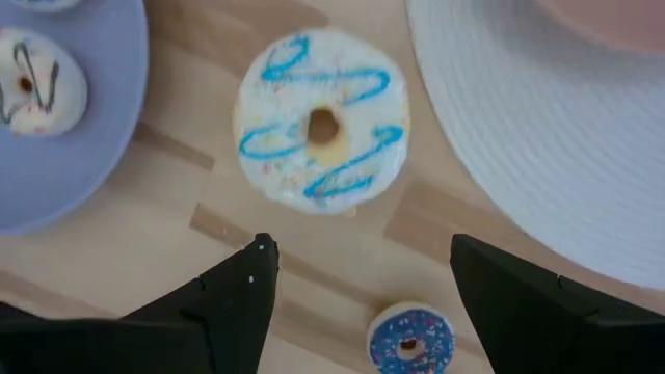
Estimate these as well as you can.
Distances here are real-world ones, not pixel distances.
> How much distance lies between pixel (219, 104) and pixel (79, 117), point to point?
6.9 centimeters
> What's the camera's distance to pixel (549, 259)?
19.0 centimeters
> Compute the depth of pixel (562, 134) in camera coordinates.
17.1 centimeters
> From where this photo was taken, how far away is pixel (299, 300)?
20.1 centimeters
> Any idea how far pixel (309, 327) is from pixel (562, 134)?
17.7 centimeters
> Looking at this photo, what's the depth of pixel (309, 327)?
20.6 centimeters
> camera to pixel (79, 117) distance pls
16.8 centimeters
